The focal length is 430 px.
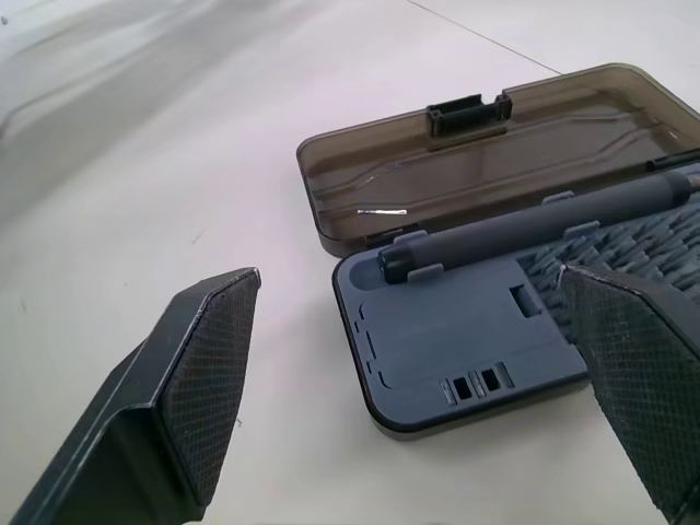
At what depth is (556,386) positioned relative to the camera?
0.15 m

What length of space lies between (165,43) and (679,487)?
45.3cm

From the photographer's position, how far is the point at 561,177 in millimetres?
232

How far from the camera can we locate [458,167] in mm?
244

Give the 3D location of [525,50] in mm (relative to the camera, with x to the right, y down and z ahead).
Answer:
(140, -163, 328)

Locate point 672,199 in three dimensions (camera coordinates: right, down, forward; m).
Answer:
(0.146, -0.028, 0.189)

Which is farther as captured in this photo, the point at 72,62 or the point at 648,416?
the point at 72,62

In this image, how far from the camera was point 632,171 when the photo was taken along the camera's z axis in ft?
0.70

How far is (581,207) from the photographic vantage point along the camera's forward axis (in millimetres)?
191

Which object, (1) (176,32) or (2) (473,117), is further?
(1) (176,32)

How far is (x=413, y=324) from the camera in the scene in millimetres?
172

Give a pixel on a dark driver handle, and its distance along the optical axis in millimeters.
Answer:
(525, 225), 188 millimeters

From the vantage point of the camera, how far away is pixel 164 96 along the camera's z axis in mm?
331

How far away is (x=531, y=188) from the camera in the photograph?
22.8cm

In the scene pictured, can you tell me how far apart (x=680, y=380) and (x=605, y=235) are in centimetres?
14.0

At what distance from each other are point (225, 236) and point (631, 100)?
0.26 meters

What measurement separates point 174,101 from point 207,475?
31.9 cm
